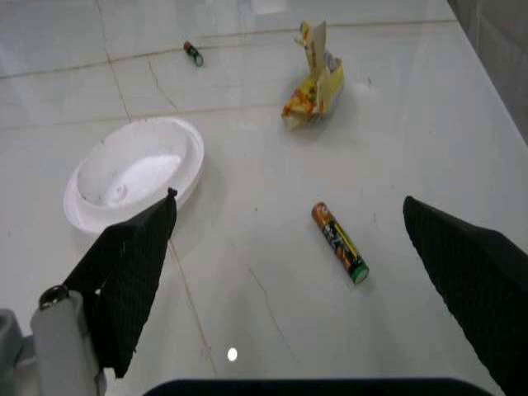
### width check, the battery near (337, 241) vs 3 centimetres: is it wider
Yes or no?
No.

### Give me the range from the camera to the battery near (337, 241). Answer in a sentence.
I'd say 16.3 centimetres.

### What's the distance from my viewpoint to the small white plate near (135, 169)? Tell me briefly.
About 23.3 centimetres from the camera.

